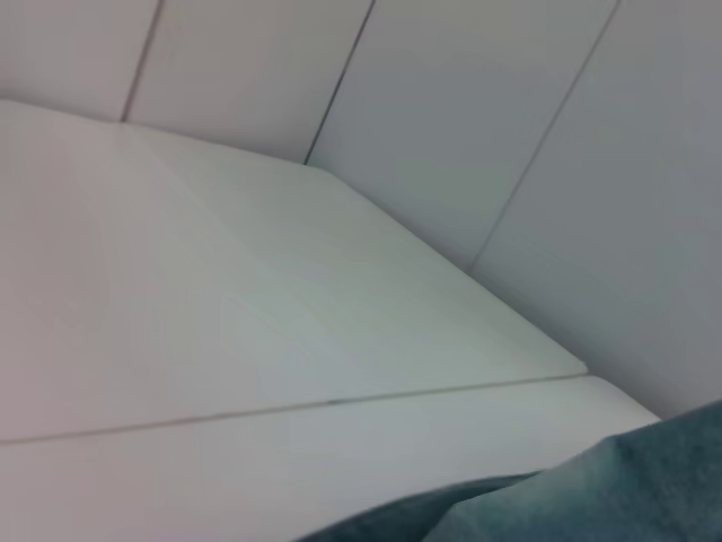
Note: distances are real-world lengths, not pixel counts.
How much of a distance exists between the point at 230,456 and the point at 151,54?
693mm

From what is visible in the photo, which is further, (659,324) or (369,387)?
(659,324)

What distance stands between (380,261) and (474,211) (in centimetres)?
22.8

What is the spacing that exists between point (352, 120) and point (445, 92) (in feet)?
0.619

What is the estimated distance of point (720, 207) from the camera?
845mm

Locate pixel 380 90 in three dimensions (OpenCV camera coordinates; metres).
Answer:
(0.046, -0.316, 1.180)

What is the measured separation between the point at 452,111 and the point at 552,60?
16.8 cm

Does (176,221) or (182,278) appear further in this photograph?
(176,221)

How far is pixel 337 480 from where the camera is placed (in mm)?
450

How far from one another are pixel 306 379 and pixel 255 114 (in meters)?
0.686

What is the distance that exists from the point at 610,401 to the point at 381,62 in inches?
26.73

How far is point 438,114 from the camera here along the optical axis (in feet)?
3.634

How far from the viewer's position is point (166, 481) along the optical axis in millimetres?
383

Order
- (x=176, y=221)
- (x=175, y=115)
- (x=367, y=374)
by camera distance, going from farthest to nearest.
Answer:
(x=175, y=115)
(x=176, y=221)
(x=367, y=374)

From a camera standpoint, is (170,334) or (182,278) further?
(182,278)

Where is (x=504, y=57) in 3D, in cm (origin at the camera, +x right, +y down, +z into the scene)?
(22.6, -32.7, 103.7)

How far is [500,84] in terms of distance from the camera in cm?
104.0

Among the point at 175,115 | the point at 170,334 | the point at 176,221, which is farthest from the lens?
the point at 175,115

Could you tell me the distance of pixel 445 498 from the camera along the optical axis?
460 mm

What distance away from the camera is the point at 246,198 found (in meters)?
0.901

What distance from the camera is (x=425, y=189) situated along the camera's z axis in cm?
111.6

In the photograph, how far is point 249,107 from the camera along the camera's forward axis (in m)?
1.112

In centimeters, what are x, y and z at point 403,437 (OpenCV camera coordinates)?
(3.9, 12.6, 53.5)
